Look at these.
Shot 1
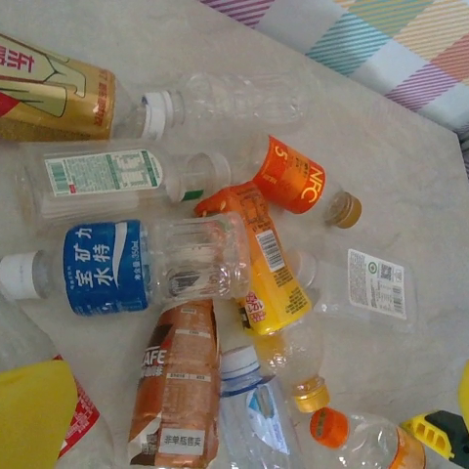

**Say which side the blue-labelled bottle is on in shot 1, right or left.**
Left.

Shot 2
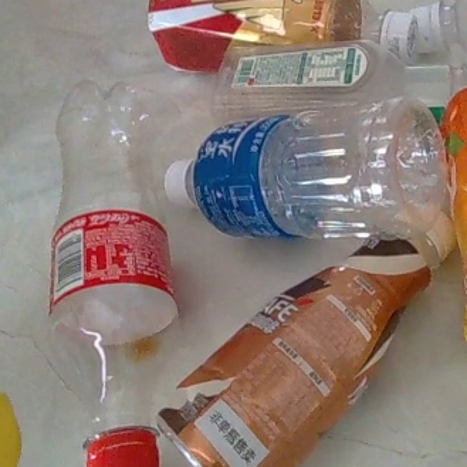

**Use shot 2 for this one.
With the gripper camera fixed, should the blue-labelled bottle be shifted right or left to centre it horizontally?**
Left.

